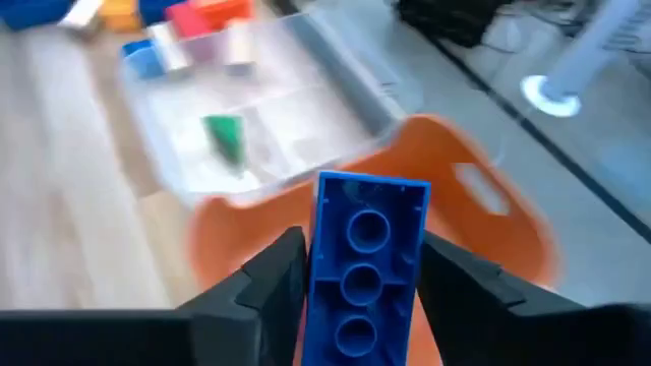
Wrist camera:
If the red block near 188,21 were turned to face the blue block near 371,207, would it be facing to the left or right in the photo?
Right.
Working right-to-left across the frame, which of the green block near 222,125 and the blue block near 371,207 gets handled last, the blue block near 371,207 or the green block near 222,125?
The green block.
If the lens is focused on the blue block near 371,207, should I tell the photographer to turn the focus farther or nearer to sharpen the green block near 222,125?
Farther.
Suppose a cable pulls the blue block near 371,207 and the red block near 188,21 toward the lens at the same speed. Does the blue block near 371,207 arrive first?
Yes.
